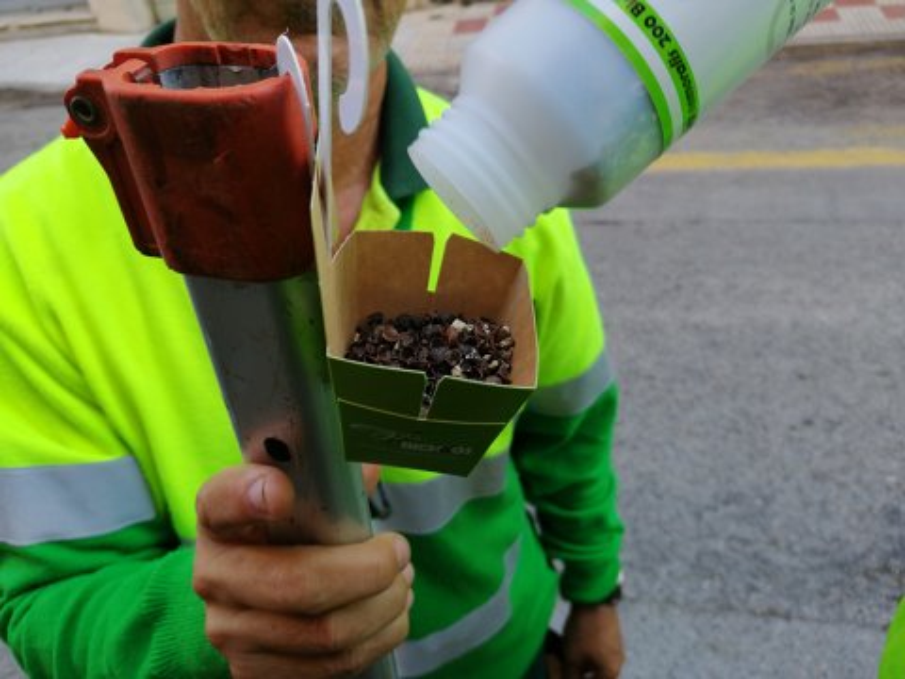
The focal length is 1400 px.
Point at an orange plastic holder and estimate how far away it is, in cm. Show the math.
Location: (202, 157)
Opposite edges: (114, 55), (304, 270)
Size in pixels = √((304 - 114)² + (270 - 55)²) = 287 px
Real size ≈ 9.5 cm
Distance from the camera = focal length · real size / size in pixels = 1400 · 9.5 / 287 = 46.3 cm
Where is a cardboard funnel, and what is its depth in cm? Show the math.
Location: (402, 391)
Opposite edges: (415, 232), (432, 470)
Size in pixels = √((432 - 415)² + (470 - 232)²) = 239 px
Real size ≈ 8.9 cm
Distance from the camera = focal length · real size / size in pixels = 1400 · 8.9 / 239 = 52.1 cm
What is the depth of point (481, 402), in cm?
49.4
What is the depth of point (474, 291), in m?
0.571
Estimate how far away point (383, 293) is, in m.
0.563
